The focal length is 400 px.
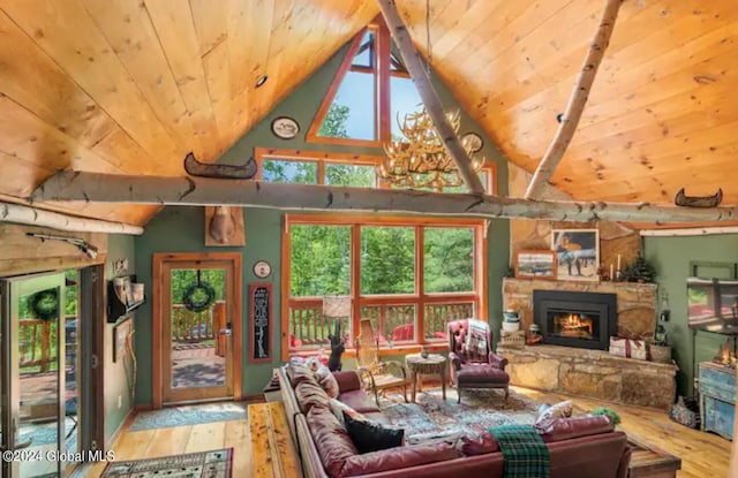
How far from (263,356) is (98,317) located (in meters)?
2.31

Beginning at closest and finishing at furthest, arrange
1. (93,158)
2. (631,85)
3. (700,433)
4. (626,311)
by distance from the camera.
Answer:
(93,158) < (631,85) < (700,433) < (626,311)

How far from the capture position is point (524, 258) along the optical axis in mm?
6715

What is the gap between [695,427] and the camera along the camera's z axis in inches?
193

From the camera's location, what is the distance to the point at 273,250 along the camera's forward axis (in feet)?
19.3

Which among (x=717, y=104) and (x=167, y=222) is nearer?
(x=717, y=104)

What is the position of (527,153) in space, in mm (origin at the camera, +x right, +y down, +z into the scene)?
(2467, -1328, 6289)

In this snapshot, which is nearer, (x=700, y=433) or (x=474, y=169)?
(x=474, y=169)

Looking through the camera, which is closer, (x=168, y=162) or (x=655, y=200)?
(x=168, y=162)

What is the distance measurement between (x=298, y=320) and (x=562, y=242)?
4376 millimetres

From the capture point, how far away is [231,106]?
4.10 meters

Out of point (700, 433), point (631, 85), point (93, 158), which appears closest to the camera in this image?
point (93, 158)

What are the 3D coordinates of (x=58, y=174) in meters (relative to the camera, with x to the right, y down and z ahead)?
(-1.72, -0.36, 2.24)

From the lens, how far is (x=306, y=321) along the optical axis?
612 cm

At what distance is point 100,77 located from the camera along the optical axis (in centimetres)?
181

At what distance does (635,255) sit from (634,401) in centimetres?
212

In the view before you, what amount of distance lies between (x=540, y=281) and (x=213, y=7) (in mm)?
5974

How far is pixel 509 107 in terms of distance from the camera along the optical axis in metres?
5.75

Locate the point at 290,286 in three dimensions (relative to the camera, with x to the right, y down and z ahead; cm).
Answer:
(-117, 70, 598)

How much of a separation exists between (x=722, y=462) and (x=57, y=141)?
20.4 ft

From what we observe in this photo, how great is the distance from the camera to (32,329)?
2.90 metres

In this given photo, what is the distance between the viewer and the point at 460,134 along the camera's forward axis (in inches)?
265

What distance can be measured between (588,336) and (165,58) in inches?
259
